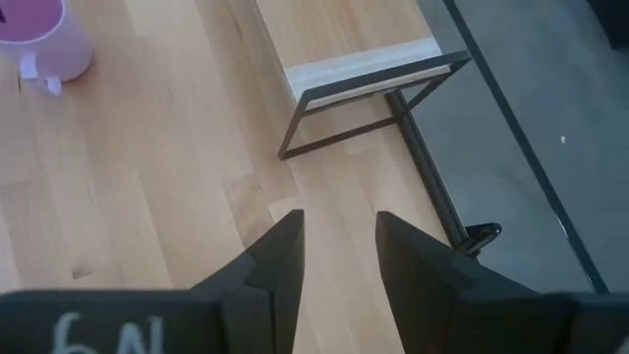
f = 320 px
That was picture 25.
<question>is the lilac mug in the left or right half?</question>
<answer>Left.</answer>
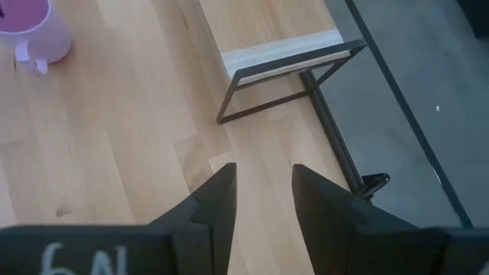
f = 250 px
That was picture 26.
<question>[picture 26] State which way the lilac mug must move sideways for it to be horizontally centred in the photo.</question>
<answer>Right.</answer>
